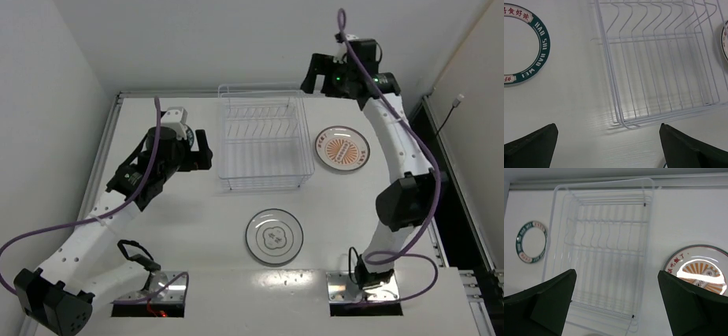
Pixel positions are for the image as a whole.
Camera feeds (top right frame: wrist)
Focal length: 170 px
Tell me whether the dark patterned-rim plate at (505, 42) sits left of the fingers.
yes
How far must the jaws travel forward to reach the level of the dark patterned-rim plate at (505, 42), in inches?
10.2 in
